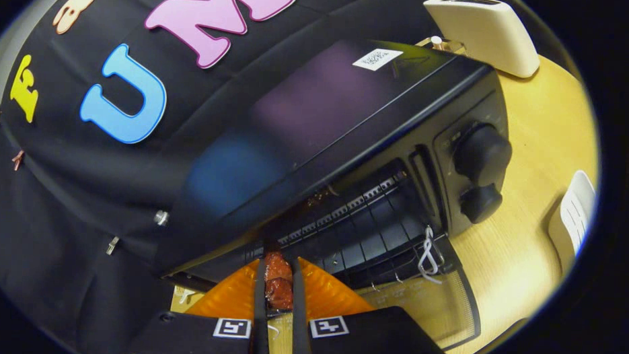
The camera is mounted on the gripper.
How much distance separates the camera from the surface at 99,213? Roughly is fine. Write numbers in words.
twenty-two inches
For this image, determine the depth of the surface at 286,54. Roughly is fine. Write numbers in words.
nineteen inches
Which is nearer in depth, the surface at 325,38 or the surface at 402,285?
the surface at 402,285
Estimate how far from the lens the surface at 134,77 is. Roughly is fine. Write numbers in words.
sixteen inches
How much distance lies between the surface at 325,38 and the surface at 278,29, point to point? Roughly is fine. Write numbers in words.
five inches
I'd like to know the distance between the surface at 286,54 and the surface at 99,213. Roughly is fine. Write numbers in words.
thirty-eight inches
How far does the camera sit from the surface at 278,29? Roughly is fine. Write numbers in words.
seventeen inches
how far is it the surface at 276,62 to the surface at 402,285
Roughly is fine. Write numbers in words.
twenty-three inches
